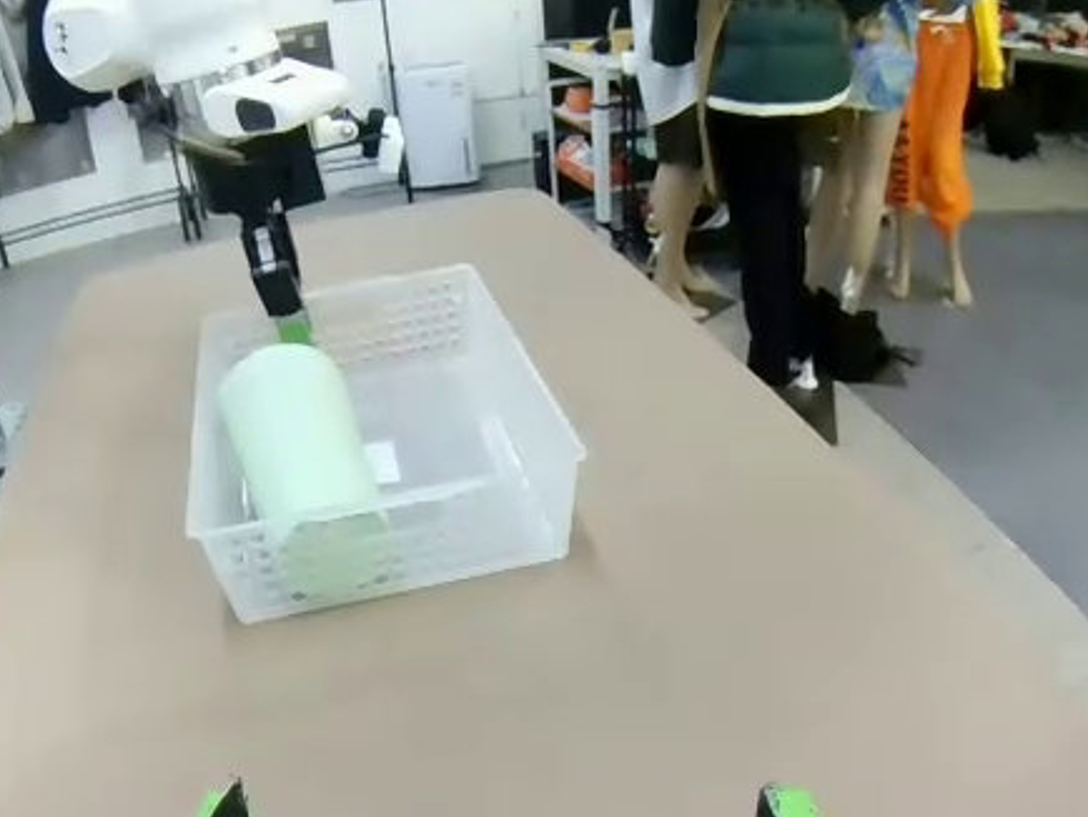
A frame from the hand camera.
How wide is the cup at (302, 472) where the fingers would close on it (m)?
0.071 m
